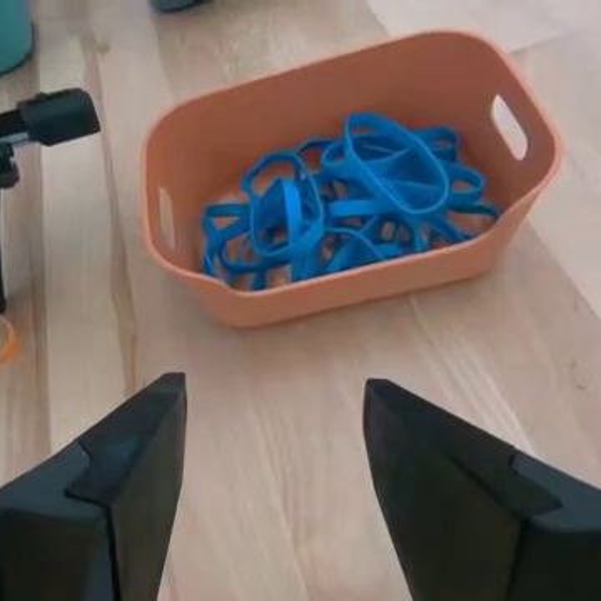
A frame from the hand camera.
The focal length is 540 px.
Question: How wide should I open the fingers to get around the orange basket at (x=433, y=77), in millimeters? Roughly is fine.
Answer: 110

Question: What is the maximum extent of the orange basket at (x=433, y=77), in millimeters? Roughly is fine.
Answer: 155

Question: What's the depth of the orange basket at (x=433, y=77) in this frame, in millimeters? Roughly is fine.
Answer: 245

